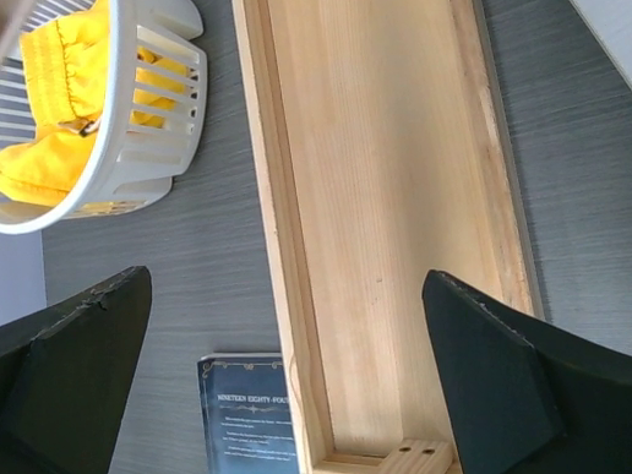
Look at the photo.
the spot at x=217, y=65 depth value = 58.8 cm
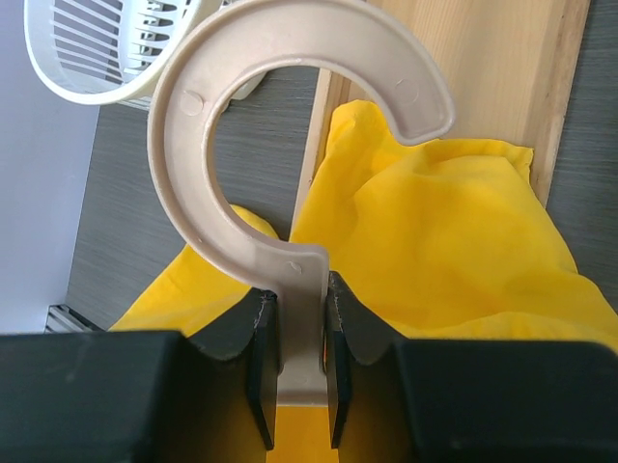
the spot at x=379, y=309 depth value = 38.4 cm
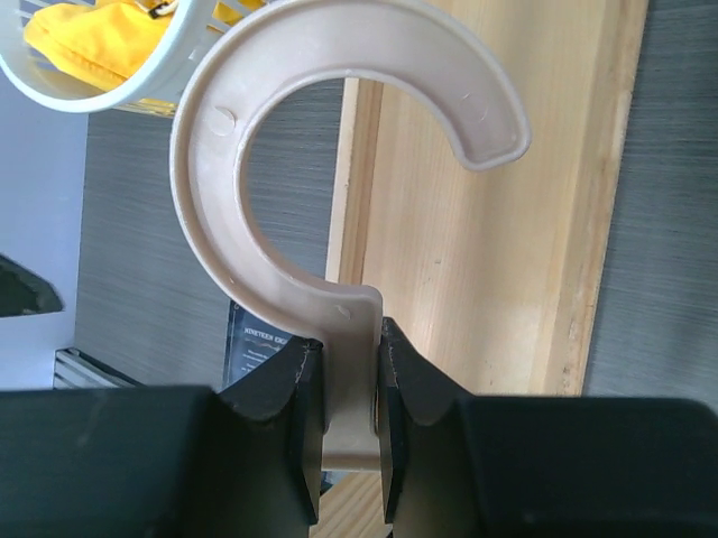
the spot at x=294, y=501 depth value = 7.2 cm
